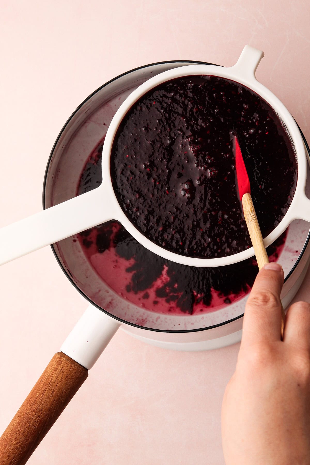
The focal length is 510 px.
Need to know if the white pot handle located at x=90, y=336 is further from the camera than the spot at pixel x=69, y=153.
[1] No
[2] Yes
[1]
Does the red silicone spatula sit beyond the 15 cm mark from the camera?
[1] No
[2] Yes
[2]
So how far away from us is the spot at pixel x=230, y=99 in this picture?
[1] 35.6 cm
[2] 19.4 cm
[1]
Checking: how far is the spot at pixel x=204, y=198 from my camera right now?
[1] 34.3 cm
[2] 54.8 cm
[1]
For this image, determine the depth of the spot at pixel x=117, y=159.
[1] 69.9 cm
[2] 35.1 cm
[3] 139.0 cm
[2]
